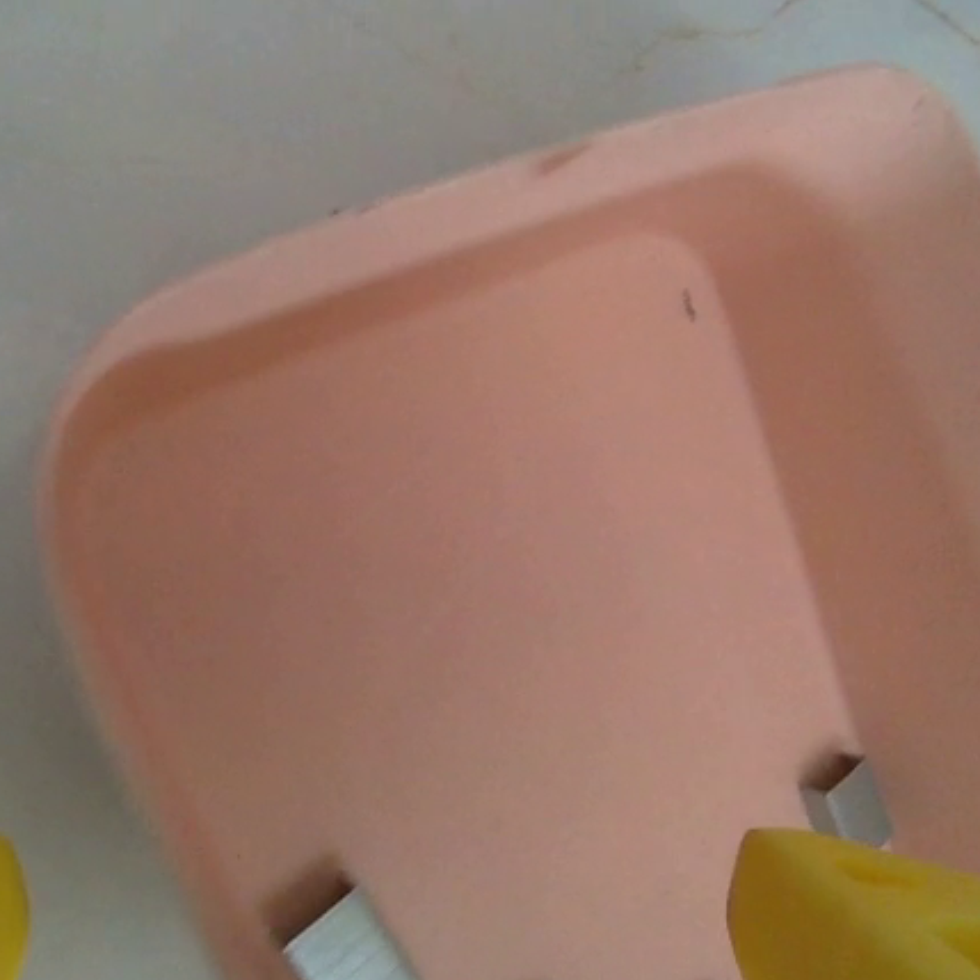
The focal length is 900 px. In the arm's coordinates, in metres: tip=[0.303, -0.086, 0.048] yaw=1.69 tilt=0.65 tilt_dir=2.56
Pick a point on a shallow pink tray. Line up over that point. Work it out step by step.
Shallow pink tray: pixel (544, 569)
Where the gripper would land: (275, 808)
Gap right in the picture ~ 0.044 m
Gap up in the picture ~ 0.032 m
Picture right, in the arm's axes = (cos(yaw), sin(yaw)) = (cos(1.69), sin(1.69)) = (-0.119, 0.993)
Picture up, in the arm's axes = (-sin(yaw), cos(yaw)) = (-0.993, -0.119)
Move = gap right * picture right + gap up * picture up = 0.044 * (-0.119, 0.993) + 0.032 * (-0.993, -0.119) = (-0.037, 0.040) m
Goal = tip + move = (0.303, -0.086) + (-0.037, 0.040) = (0.266, -0.046) m
Distance to move = sqrt((-0.037)**2 + 0.040**2) = 0.054 m
Lined up before moving (within 0.02 m)? 0.054 >= 0.02, so no
